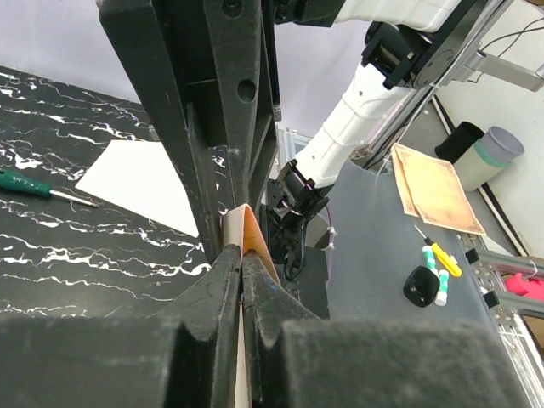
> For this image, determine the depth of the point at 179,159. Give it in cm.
The camera is 16.3 centimetres from the point at 179,159.
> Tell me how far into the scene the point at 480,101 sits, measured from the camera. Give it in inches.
116.1 inches or so.
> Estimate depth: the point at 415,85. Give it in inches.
About 18.2 inches.
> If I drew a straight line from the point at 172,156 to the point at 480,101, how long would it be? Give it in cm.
~333.0 centimetres
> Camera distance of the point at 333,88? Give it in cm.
84.1 centimetres, roughly.
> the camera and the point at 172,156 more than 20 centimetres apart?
no
